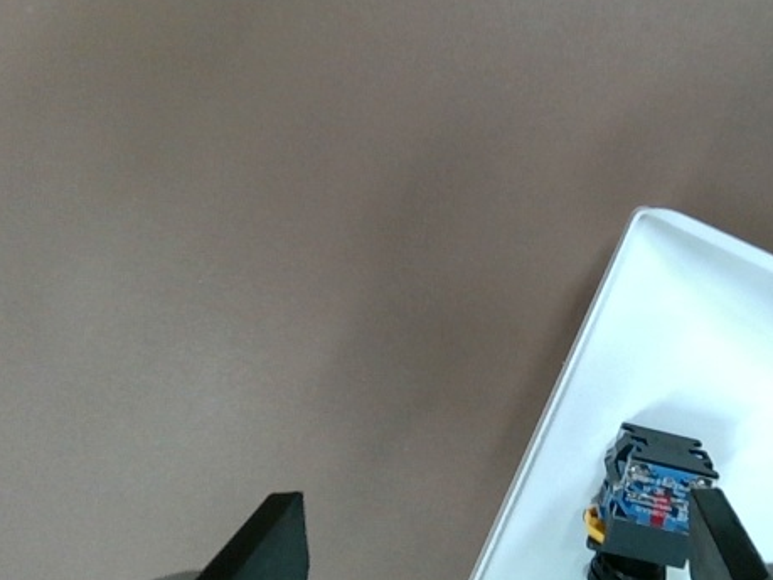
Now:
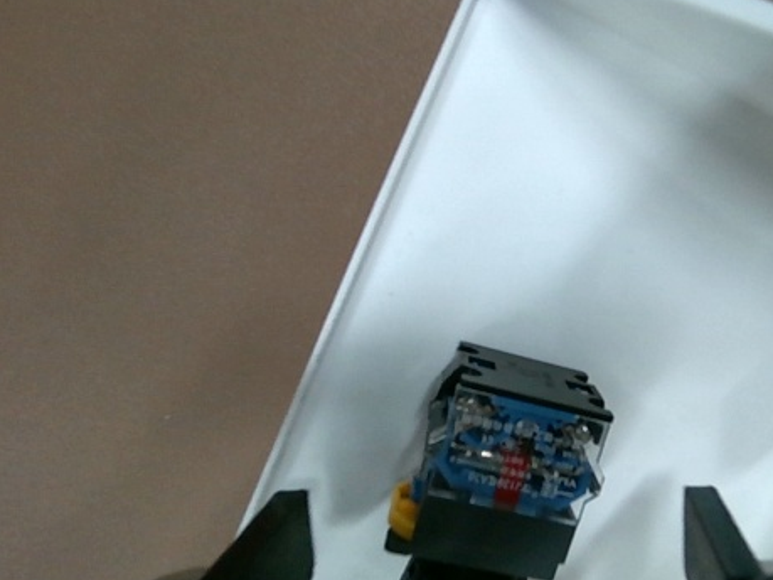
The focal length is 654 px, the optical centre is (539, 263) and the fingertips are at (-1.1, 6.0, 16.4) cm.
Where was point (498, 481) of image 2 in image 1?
[652, 511]
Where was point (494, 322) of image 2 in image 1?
[642, 411]
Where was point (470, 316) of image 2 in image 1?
[628, 408]
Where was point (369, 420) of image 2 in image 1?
[573, 470]
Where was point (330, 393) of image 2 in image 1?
[549, 454]
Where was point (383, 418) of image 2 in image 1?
[581, 468]
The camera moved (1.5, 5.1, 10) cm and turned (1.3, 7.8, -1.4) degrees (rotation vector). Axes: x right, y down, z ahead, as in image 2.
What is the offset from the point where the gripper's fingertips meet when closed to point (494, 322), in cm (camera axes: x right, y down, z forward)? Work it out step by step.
Match in image 1: (642, 411)
Lens distortion: small
Without the rotation = (642, 411) rotated by (-1.3, -7.8, 1.4) degrees = (549, 426)
Parallax in y = 426 - 322 = 104 px
Pixels from centre = 426 - 263 = 163 px
Depth = (focal length × move down - pixels from centre × move ahead) / parallax = (654 × 5.1 - 163 × 10) / 104 = (3335.4 - 1630) / 104 = 1705.4 / 104 = 16.4 cm
Right of the camera = (x - centre x) × depth / focal length = (494 - 539) × 16.4 / 654 = -1.1 cm
Down from the camera = (y - centre y) × depth / focal length = (322 - 263) × 16.4 / 654 = 1.5 cm
Offset = (right, down, depth) - fingertips = (-1.1, 1.5, 16.4) - (-1.1, 6.0, 16.4) = (0.0, -4.5, 0.0) cm
If I closed now, would that point be between the fingertips? no
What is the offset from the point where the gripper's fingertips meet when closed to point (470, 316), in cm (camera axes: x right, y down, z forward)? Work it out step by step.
Match in image 1: (628, 408)
Lens distortion: small
Without the rotation = (628, 408) rotated by (-1.3, -7.8, 1.4) degrees = (535, 423)
Parallax in y = 423 - 316 = 107 px
Pixels from centre = 423 - 263 = 160 px
Depth = (focal length × move down - pixels from centre × move ahead) / parallax = (654 × 5.1 - 160 × 10) / 107 = (3335.4 - 1600) / 107 = 1735.4 / 107 = 16.2 cm
Right of the camera = (x - centre x) × depth / focal length = (470 - 539) × 16.2 / 654 = -1.7 cm
Down from the camera = (y - centre y) × depth / focal length = (316 - 263) × 16.2 / 654 = 1.3 cm
Offset = (right, down, depth) - fingertips = (-1.7, 1.3, 16.2) - (-1.1, 6.0, 16.4) = (-0.6, -4.7, -0.2) cm
If I closed now, would that point be between the fingertips? no
